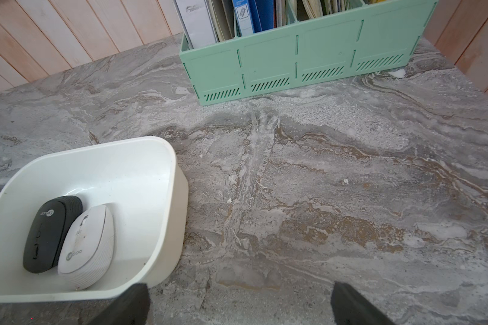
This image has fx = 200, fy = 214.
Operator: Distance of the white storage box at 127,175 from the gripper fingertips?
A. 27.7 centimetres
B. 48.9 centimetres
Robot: A
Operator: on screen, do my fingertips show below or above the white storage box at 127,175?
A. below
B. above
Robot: A
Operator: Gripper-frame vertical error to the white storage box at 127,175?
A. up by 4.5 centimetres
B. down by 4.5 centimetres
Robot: B
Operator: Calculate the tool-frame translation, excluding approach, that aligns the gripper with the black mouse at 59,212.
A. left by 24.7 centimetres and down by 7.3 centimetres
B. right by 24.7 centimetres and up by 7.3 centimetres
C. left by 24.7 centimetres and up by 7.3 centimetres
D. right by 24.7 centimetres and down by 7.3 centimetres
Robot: A
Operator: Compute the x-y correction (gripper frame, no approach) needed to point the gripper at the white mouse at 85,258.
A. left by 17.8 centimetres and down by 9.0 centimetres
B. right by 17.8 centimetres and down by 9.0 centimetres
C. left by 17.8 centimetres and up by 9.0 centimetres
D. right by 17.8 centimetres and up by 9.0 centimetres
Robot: A
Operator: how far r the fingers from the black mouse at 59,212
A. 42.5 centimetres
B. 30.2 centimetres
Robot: B
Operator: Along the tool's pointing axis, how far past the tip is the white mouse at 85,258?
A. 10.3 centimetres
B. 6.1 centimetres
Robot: A
